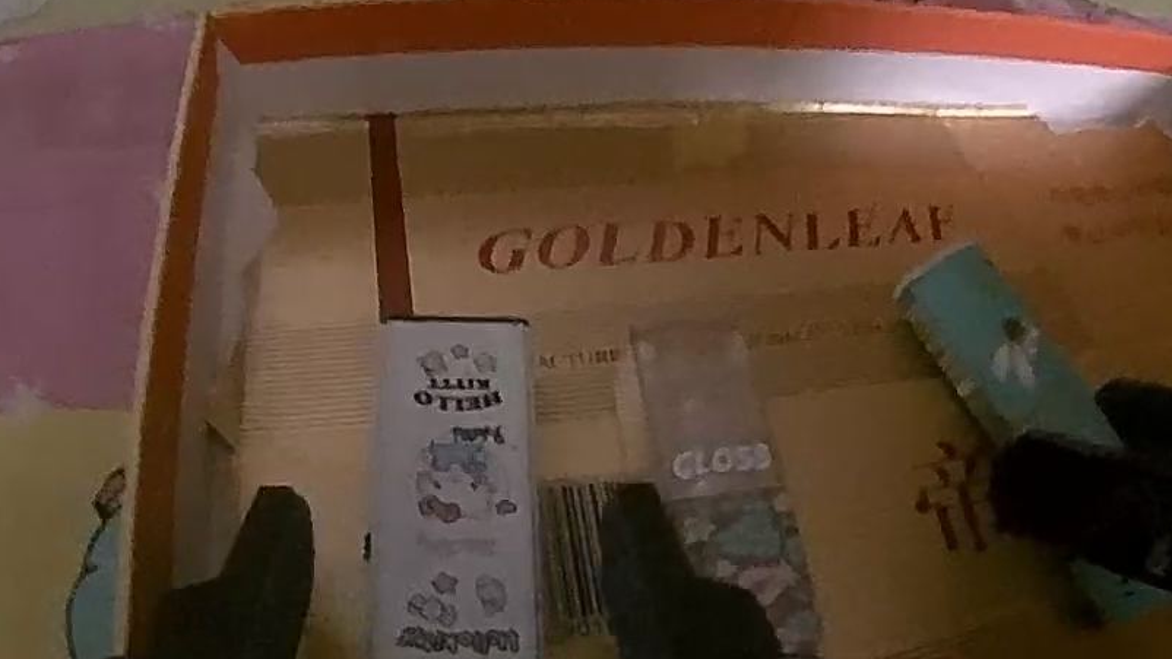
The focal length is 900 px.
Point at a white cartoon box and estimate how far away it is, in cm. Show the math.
Location: (456, 558)
Edges: (371, 562), (539, 562)
Apparent span = 539 - 371 = 168 px
Physical span ~ 2.4 cm
Depth = focal length * physical span / apparent span = 900 * 2.4 / 168 = 12.9 cm
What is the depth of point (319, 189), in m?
0.190
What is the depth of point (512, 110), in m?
0.206
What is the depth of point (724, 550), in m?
0.116
